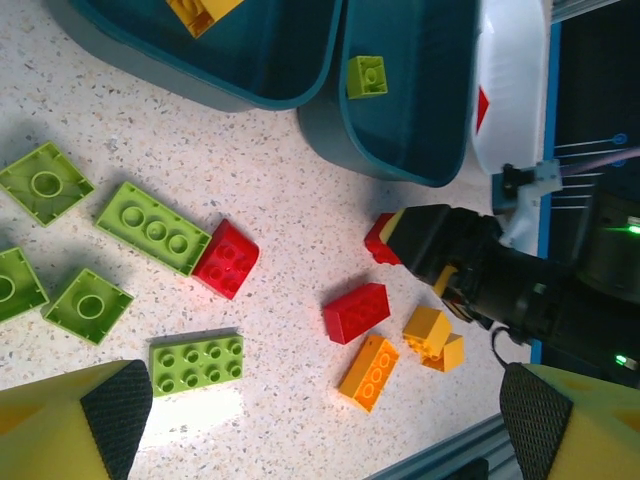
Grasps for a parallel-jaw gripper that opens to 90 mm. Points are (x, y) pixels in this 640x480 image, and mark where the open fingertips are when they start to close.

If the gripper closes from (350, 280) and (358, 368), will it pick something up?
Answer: No

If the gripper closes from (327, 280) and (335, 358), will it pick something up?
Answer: Yes

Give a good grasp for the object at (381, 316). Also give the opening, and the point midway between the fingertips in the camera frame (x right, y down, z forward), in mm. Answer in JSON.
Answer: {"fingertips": [[321, 341], [378, 282]], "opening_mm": 86, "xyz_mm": [29, 65, 359]}

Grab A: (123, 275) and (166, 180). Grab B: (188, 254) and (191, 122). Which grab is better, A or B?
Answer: A

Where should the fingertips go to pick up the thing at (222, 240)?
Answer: [[156, 283], [198, 211]]

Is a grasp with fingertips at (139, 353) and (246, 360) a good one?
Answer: Yes

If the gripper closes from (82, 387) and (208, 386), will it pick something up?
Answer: No

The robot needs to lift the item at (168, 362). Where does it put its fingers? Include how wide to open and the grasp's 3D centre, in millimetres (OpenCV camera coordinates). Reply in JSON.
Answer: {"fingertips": [[196, 400], [198, 323]], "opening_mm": 54, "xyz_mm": [-84, 84, 267]}

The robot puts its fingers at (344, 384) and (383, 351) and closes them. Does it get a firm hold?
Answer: No

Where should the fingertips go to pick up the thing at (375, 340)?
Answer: [[339, 413], [384, 330]]

